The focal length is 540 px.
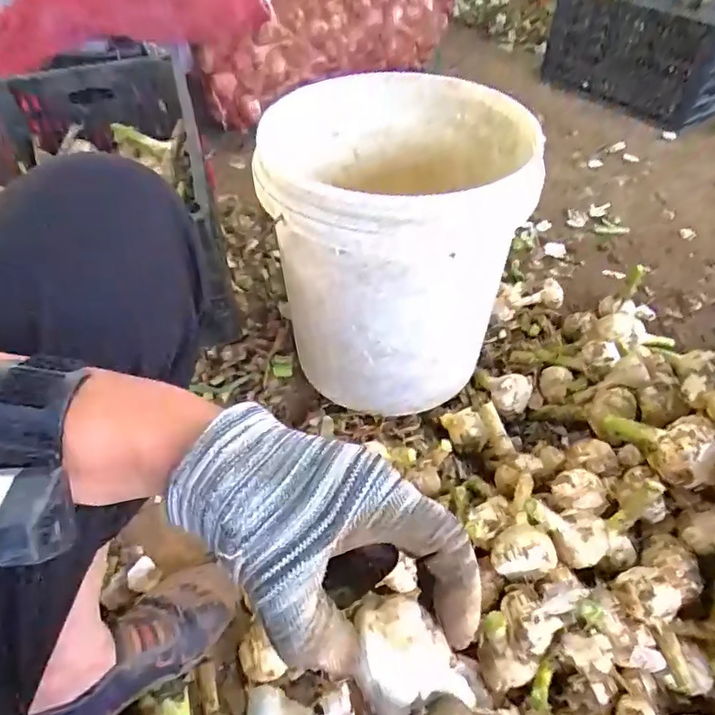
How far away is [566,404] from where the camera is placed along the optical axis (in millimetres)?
690

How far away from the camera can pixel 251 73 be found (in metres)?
1.09

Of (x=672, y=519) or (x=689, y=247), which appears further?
(x=689, y=247)

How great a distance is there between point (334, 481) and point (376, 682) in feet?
0.26

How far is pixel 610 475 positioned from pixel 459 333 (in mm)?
222

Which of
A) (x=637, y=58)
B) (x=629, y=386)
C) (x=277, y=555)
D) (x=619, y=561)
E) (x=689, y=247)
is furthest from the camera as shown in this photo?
(x=637, y=58)

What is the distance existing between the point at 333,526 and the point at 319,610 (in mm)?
31

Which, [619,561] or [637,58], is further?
[637,58]

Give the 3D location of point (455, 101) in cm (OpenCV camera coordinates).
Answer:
(11.9, -31.2, 65.1)

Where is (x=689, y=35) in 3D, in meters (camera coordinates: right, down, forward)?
(0.751, -0.728, 1.213)

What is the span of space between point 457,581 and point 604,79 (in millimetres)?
1530

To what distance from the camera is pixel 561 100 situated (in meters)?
1.43

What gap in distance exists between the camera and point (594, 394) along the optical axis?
0.67m

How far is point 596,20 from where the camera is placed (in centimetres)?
138.7

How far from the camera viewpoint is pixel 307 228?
0.51 m

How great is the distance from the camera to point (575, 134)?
4.141 ft

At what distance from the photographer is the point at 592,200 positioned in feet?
3.49

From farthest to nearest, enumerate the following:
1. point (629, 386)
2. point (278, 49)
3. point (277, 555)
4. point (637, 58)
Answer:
1. point (637, 58)
2. point (278, 49)
3. point (629, 386)
4. point (277, 555)

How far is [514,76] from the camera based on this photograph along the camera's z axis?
4.958 ft

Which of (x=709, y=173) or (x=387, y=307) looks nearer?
(x=387, y=307)

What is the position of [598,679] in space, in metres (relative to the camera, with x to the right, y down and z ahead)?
(0.210, 0.280, 0.467)

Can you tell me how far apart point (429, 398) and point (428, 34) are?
42.57 inches

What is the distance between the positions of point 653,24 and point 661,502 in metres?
1.26
